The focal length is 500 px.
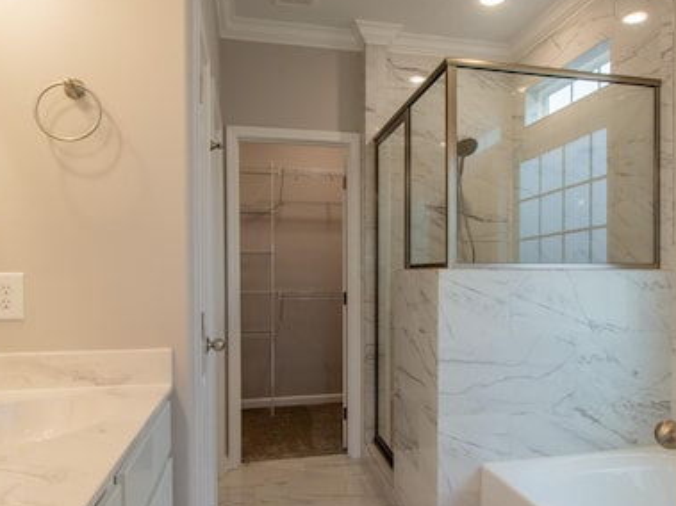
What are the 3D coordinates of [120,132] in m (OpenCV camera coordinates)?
(-0.60, -0.33, 1.47)

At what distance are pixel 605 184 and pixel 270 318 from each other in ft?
9.69

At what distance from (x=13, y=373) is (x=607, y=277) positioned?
211cm

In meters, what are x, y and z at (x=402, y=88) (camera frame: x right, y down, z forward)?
(0.42, -1.04, 3.20)

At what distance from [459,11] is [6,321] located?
8.92ft

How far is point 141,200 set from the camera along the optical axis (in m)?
1.47

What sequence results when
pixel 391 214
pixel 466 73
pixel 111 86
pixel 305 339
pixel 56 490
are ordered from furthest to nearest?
pixel 305 339, pixel 391 214, pixel 466 73, pixel 111 86, pixel 56 490

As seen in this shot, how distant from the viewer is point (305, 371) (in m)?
4.43

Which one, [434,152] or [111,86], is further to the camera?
[434,152]

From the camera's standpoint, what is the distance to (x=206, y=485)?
1914 mm

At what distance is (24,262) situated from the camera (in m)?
1.43

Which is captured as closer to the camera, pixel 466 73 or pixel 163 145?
pixel 163 145

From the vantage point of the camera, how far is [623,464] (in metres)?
1.85

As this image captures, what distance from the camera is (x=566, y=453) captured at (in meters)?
1.95

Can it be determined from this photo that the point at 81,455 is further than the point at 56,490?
Yes

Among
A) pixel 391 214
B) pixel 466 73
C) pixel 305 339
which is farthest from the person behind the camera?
pixel 305 339

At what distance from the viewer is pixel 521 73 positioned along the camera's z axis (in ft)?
7.12

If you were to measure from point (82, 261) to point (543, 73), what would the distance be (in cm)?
195

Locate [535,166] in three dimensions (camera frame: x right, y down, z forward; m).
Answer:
(0.99, -0.43, 2.42)

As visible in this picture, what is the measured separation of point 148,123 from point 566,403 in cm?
184

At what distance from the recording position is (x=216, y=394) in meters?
2.68

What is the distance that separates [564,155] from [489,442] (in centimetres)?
141

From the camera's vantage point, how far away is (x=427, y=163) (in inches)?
95.5
